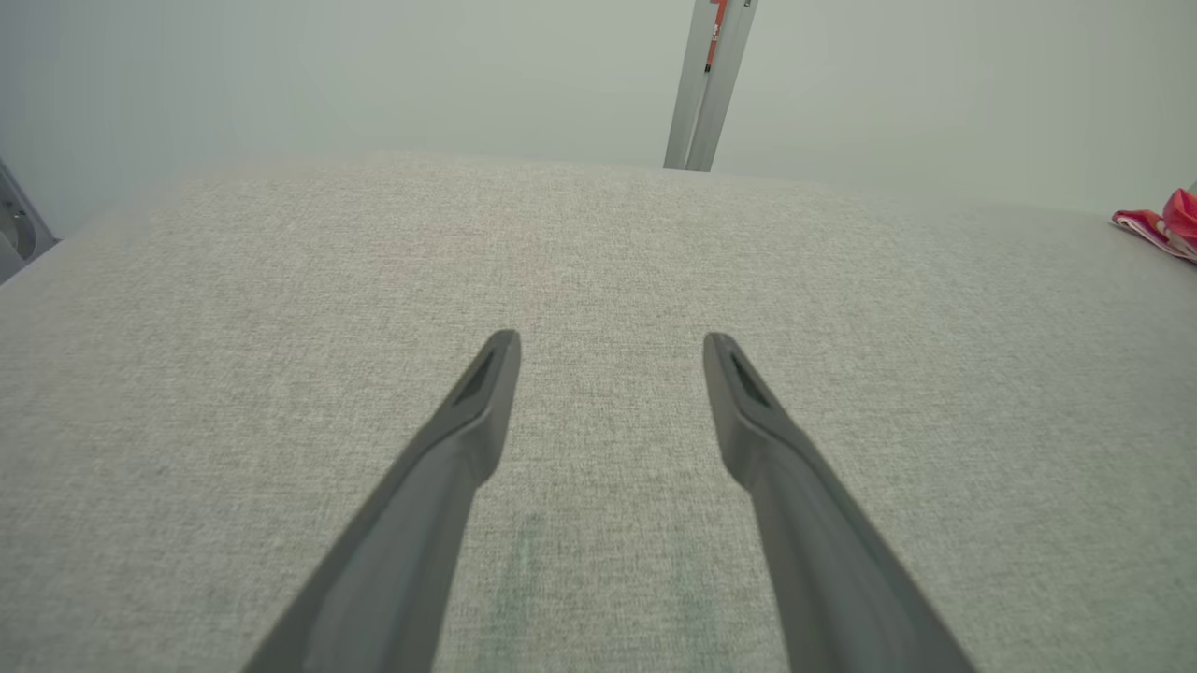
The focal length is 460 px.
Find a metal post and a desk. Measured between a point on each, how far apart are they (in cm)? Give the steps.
Metal post: at (705, 85), depth ≈ 62.5 cm
Desk: at (280, 328), depth ≈ 19.5 cm
Offset in the image plane ≈ 43.9 cm
Depth offset = 62.5 - 19.5 = 43.0 cm
Distance = √(offset in the image plane² + depth offset²) = √(43.9² + 43.0²) = 61.5 cm
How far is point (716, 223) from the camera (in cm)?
30.1
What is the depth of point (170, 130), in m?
0.60
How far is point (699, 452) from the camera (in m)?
0.17
